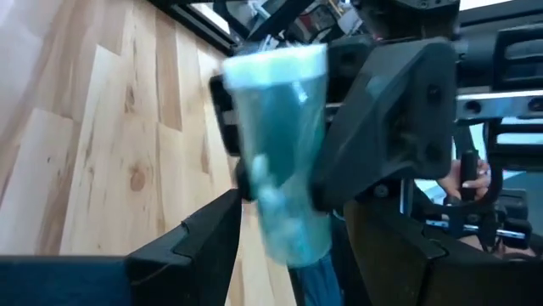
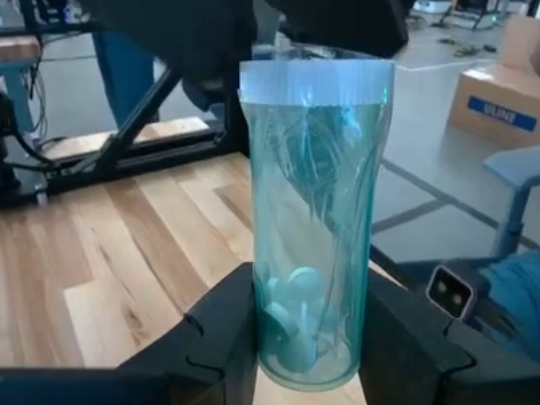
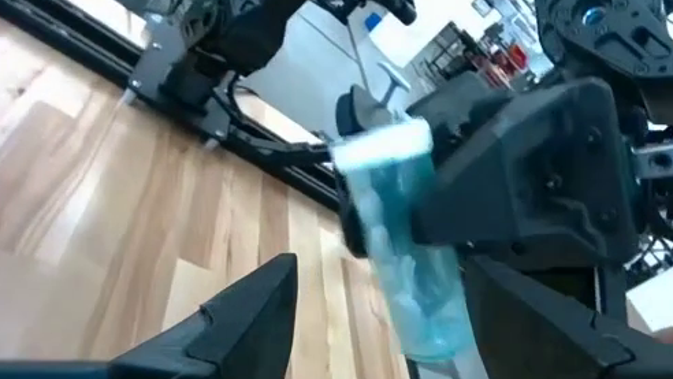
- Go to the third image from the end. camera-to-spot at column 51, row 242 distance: 0.234 m
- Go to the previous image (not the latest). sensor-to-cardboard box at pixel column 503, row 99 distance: 2.994 m
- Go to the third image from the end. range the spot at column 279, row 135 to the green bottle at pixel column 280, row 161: 0.009 m
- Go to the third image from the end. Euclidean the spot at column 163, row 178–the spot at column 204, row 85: 0.253 m
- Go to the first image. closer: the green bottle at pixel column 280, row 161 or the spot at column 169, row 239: the spot at column 169, row 239
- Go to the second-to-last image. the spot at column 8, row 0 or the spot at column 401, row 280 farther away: the spot at column 8, row 0
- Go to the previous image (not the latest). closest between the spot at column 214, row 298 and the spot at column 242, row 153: the spot at column 214, row 298
